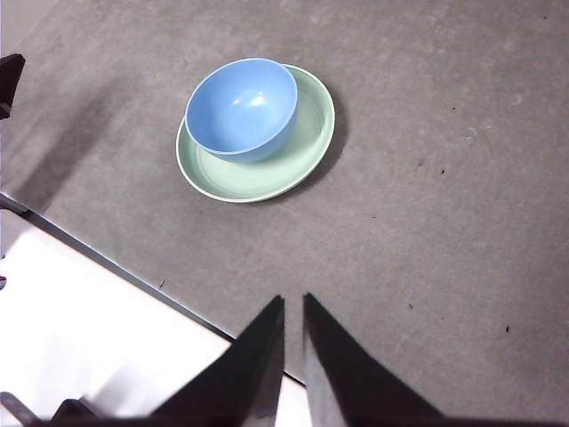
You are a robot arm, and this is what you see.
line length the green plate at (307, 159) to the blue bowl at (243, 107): 10.9 cm.
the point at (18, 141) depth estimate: 60.8 cm.
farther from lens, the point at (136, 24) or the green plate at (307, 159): The point at (136, 24).
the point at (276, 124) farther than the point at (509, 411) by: 15.2 cm.
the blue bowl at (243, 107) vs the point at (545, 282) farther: The blue bowl at (243, 107).
